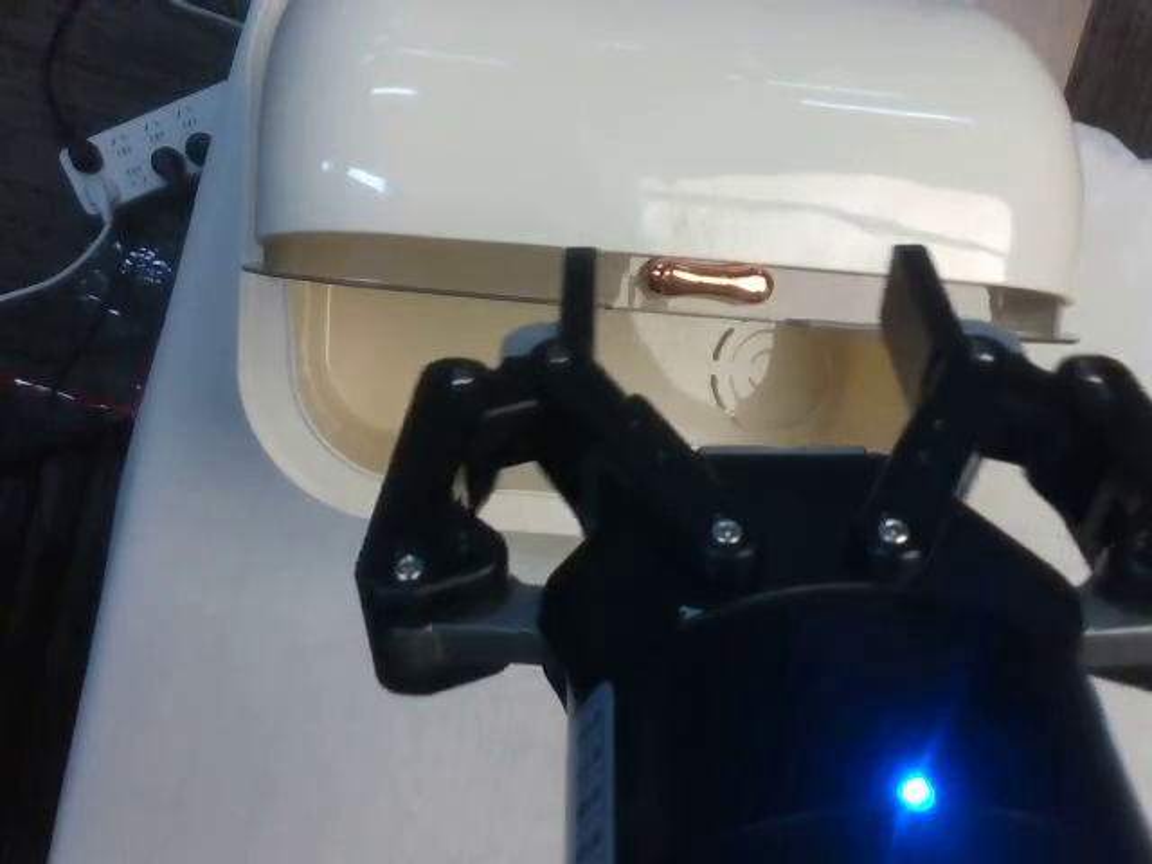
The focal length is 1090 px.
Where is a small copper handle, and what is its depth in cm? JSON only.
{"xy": [670, 278], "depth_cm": 38.2}
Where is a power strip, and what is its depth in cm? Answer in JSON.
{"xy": [130, 144], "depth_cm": 133.0}
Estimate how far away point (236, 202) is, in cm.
61.2
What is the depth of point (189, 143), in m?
1.33
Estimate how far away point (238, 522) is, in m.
0.64
